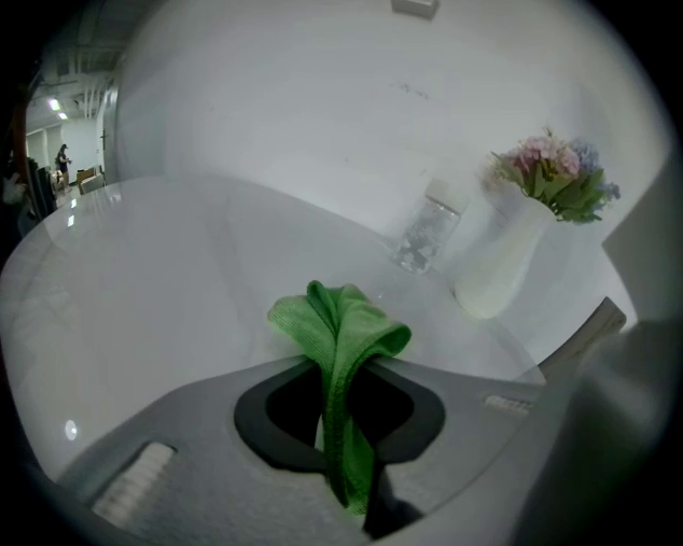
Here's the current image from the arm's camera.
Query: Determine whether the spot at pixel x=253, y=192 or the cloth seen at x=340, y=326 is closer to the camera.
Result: The cloth seen at x=340, y=326.
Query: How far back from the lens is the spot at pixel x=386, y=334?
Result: 10.0 cm.
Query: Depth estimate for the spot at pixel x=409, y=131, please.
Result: 24.8 cm.
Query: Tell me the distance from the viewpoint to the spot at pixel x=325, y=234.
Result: 27.3 cm.
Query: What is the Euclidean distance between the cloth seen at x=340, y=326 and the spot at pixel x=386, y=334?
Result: 3.0 cm.
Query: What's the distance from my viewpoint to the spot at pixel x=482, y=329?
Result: 21.0 cm.
